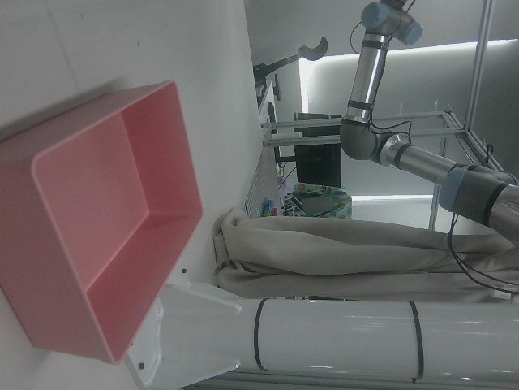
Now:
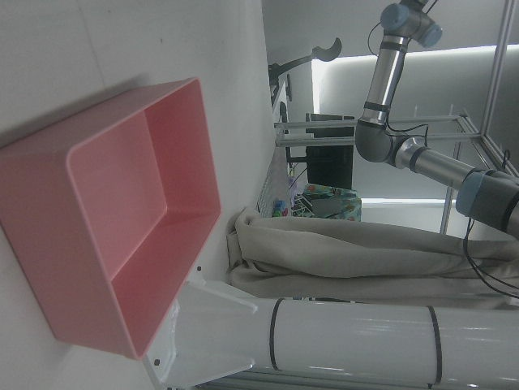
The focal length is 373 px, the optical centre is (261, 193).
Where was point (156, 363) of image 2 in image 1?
[140, 367]
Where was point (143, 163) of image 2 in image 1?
[122, 167]
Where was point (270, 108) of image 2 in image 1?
[256, 108]
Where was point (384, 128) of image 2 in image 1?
[368, 126]
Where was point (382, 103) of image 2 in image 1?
[365, 101]
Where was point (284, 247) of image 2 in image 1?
[270, 247]
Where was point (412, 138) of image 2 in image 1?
[396, 135]
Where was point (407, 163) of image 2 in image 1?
[392, 160]
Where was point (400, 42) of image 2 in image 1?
[381, 40]
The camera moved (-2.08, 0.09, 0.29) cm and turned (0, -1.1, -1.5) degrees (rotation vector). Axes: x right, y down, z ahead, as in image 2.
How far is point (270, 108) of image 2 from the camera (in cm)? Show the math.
Same point in image 1: (256, 108)
Lens distortion: small
With the camera's turn undone = (256, 108) rotated by (0, 1.1, 1.5) degrees = (265, 108)
Disparity in x = 265 − 270 = -5 px, too small to triangulate
Depth by eye ≈ 167.8 cm
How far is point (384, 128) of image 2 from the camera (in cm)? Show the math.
Same point in image 1: (368, 126)
Lens distortion: small
With the camera's turn undone = (368, 126) rotated by (0, 1.1, 1.5) degrees = (378, 129)
Disparity in x = 378 − 384 = -6 px, too small to triangulate
Depth by eye ≈ 122.3 cm
